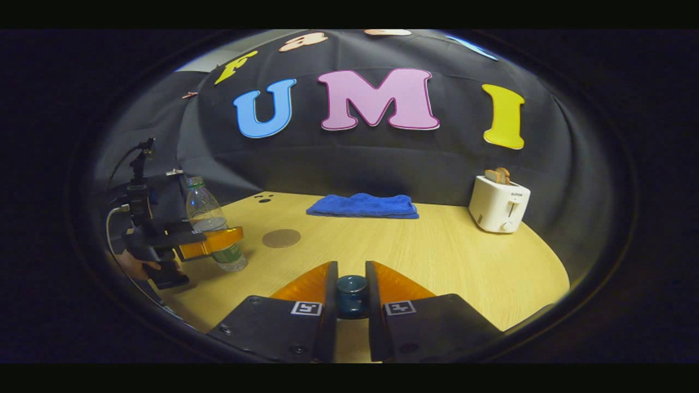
Give the 3D distance separating pixel x=260, y=276 and the lid at x=351, y=295. Roughly is fine. Answer in a sentence.
Answer:
As the crow flies, pixel x=260, y=276 to the lid at x=351, y=295 is 27 centimetres.
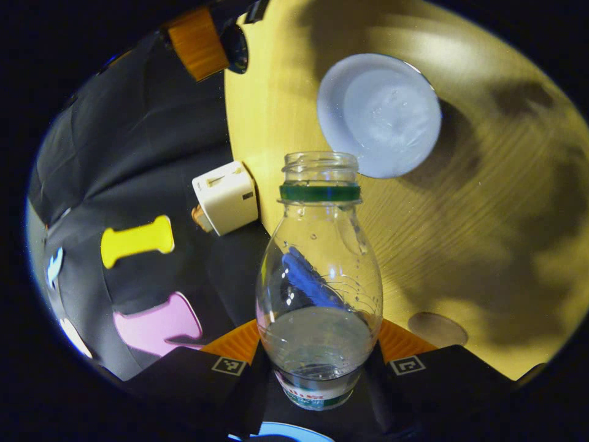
Give the 3D distance separating pixel x=353, y=240 and pixel x=318, y=291. Roughly is fine. Answer in a sentence.
Answer:
As the crow flies, pixel x=353, y=240 to pixel x=318, y=291 is 3 centimetres.
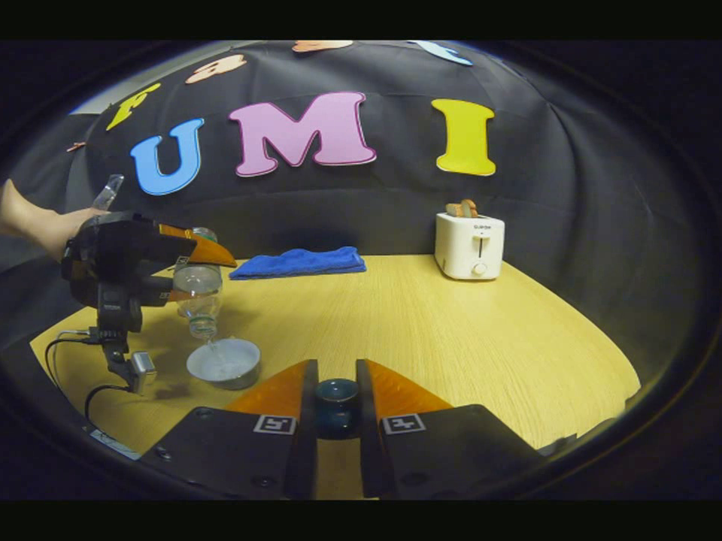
Give the 3D distance separating the table at x=492, y=337 and pixel x=234, y=409. Roughly is fine. Answer in a sentence.
Answer:
As the crow flies, the table at x=492, y=337 to pixel x=234, y=409 is 33 centimetres.
